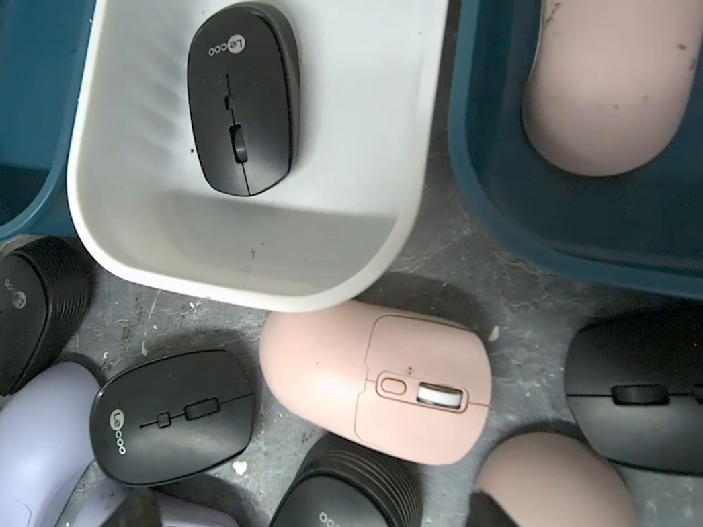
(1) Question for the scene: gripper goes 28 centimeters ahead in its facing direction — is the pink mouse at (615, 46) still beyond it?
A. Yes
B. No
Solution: B
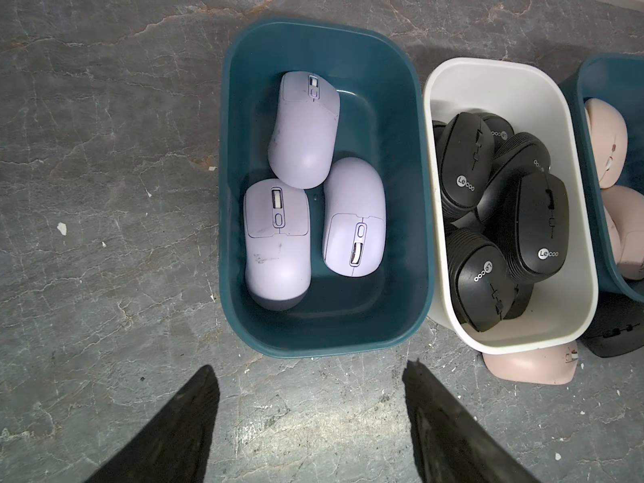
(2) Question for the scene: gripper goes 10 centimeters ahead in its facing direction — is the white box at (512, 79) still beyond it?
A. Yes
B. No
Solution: A
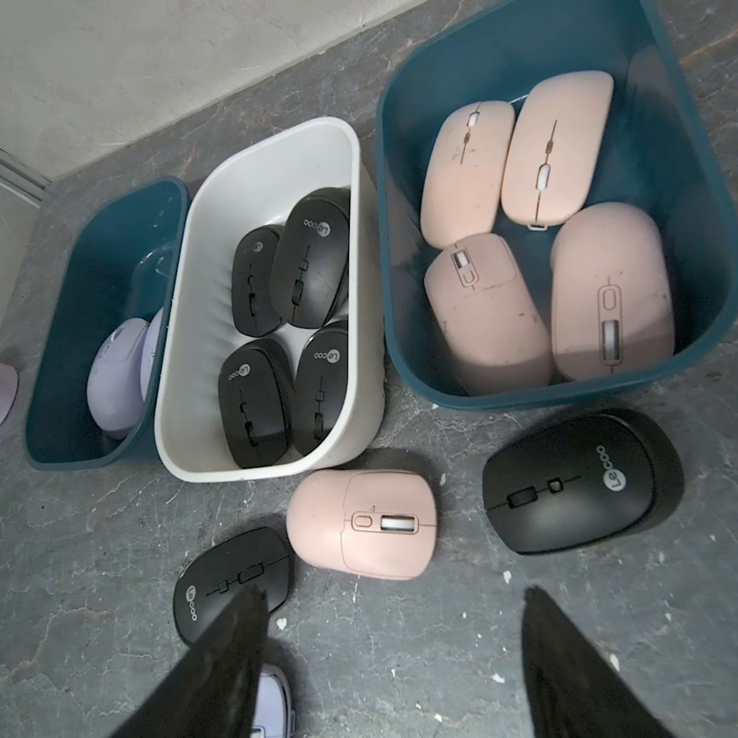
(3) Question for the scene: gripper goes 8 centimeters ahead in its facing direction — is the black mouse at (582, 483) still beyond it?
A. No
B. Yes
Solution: B
